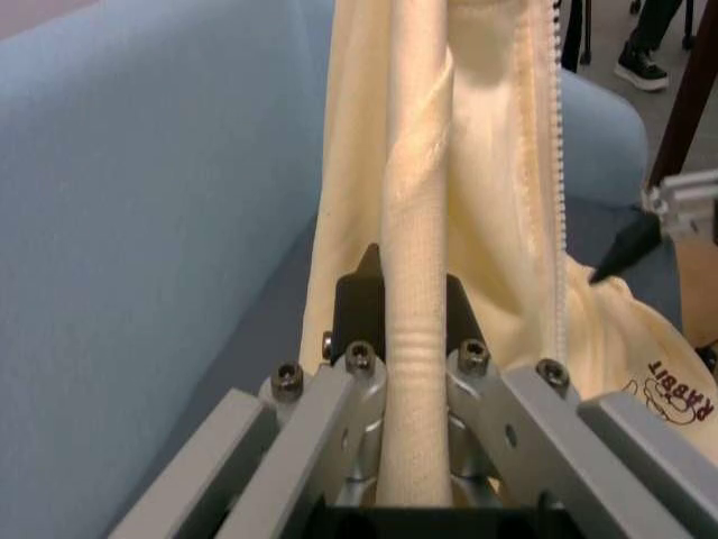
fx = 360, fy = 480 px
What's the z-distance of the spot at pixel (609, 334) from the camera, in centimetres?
38.0 cm.
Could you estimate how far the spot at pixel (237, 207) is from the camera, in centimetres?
60.9 cm.
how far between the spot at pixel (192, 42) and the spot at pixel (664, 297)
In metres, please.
0.724 m.
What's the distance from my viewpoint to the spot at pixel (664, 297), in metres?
0.505 m.
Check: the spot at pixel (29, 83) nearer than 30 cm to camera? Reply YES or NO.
NO.
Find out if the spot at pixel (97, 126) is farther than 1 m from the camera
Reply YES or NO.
NO.
